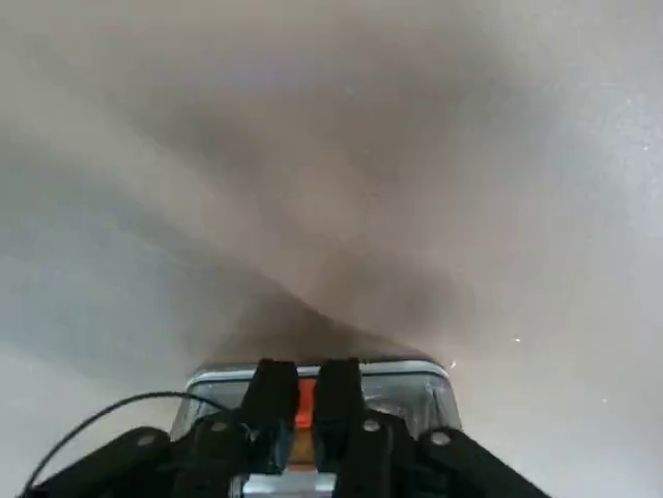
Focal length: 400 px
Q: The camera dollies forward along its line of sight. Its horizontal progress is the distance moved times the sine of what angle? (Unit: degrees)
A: 37
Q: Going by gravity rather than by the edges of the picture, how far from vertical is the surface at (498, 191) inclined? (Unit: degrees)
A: 90
